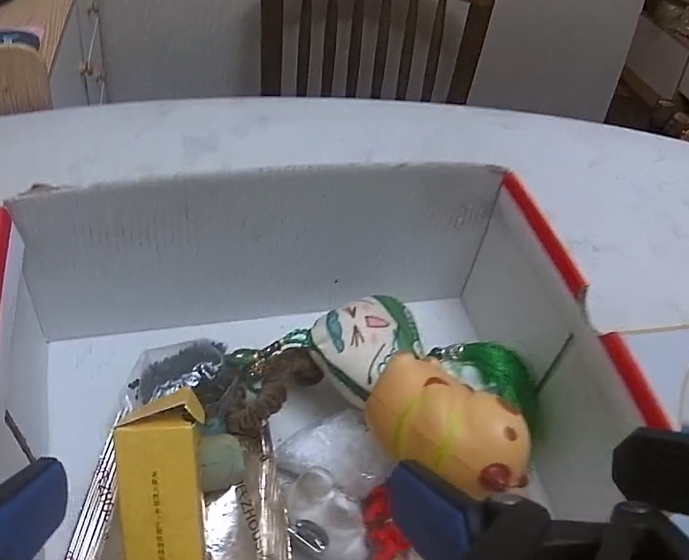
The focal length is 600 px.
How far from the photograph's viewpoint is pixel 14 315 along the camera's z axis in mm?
233

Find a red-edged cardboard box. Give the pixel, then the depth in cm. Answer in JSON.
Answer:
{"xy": [262, 230], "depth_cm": 31.9}

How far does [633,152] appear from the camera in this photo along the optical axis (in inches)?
24.62

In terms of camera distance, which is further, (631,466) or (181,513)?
(181,513)

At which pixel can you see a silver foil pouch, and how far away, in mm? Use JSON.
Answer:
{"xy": [246, 551], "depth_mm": 240}

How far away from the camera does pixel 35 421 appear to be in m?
0.261

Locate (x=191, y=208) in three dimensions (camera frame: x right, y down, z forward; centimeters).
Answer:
(-7.7, -3.7, 29.7)

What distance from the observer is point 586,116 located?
1.488 metres

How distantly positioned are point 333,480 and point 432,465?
51 mm

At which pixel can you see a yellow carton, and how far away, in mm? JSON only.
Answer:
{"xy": [159, 507], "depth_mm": 199}

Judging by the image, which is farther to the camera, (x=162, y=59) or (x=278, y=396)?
(x=162, y=59)

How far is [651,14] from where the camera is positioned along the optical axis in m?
2.516

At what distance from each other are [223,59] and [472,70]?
1.645 ft

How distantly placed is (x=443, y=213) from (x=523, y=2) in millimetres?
1110

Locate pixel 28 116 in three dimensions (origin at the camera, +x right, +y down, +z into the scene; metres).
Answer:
(-0.292, -0.162, 0.497)

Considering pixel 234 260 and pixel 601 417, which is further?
pixel 234 260

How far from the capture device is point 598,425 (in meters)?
0.267

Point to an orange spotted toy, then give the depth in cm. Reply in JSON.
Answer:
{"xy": [454, 431], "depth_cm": 22.5}

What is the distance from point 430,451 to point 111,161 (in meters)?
0.365

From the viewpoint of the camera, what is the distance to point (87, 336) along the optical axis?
0.331 m

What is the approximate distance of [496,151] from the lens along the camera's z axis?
561mm

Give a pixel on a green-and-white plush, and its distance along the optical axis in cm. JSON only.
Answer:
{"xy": [362, 342], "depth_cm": 28.8}

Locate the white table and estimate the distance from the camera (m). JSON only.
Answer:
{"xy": [647, 198], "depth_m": 0.562}
